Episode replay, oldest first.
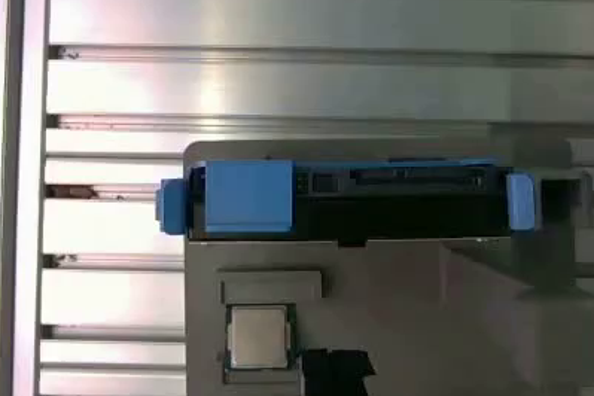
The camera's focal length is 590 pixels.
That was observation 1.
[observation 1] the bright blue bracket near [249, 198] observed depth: 18 centimeters
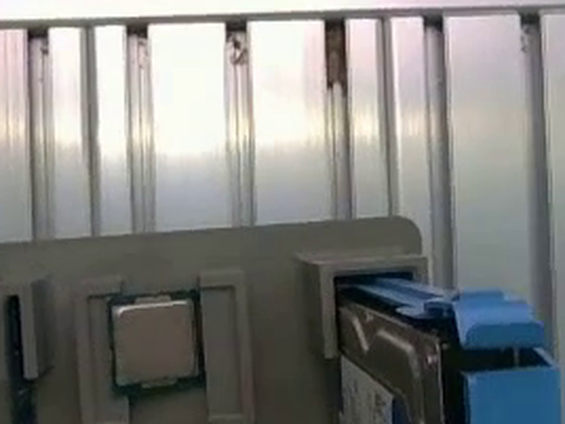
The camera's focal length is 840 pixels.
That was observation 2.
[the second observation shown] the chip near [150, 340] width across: 3 centimeters
